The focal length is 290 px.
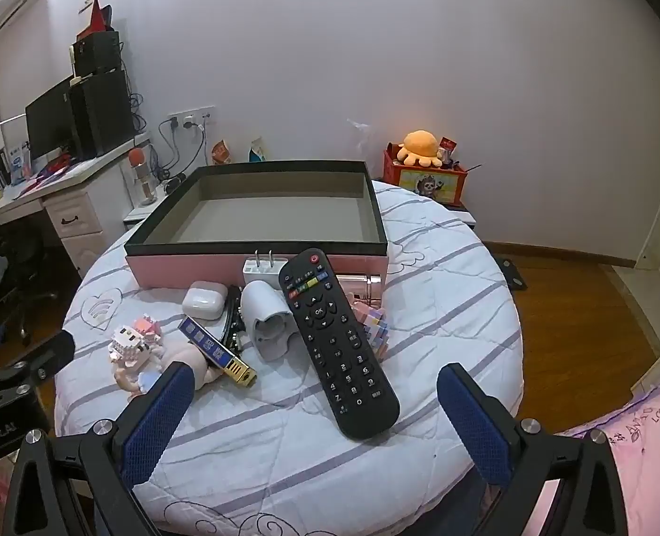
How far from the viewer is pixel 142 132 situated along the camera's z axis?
111.2cm

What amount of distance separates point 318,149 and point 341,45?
1.632 ft

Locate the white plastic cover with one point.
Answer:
(268, 326)

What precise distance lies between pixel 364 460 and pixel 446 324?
0.484 feet

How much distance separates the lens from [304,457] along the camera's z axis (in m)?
0.163

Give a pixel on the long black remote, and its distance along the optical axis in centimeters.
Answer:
(338,337), 20.2 centimeters

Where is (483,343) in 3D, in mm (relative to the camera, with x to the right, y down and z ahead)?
(144, 68, 237)

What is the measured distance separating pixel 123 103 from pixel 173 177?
0.483 meters

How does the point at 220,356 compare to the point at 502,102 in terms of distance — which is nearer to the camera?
the point at 220,356

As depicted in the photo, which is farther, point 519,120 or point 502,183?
point 502,183

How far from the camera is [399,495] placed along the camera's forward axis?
14.4cm

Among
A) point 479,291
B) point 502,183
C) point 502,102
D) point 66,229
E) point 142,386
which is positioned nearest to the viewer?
point 142,386

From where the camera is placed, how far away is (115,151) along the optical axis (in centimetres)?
89.8

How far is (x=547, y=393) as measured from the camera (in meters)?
0.864

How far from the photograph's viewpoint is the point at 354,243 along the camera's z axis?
259 mm

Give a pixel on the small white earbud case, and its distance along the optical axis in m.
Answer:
[204, 301], 0.258 m

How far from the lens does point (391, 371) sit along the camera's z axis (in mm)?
219

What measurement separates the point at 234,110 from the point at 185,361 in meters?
1.248

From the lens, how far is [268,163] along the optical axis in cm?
43.9

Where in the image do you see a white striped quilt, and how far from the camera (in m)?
(437,290), 0.293 m

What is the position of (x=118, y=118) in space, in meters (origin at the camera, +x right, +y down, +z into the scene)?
(-0.918, -0.683, 0.902)
